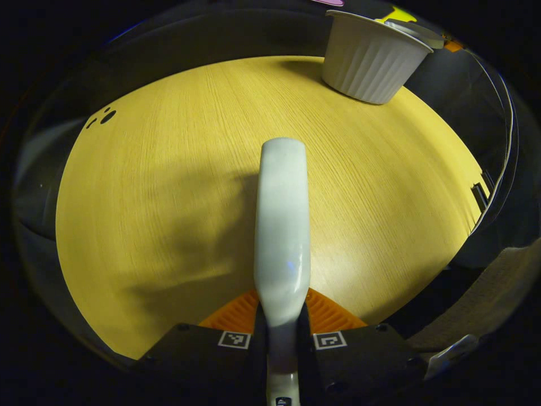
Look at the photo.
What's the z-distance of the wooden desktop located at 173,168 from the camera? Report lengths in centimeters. roughly 20.7 cm
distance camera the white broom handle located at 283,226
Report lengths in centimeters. roughly 10.2 cm
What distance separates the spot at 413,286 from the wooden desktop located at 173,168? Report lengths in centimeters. roughly 37.0 cm
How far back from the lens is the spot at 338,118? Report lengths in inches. roughly 10.1 in
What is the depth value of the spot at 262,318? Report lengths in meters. roughly 0.089 m
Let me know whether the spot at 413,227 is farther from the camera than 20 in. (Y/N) N
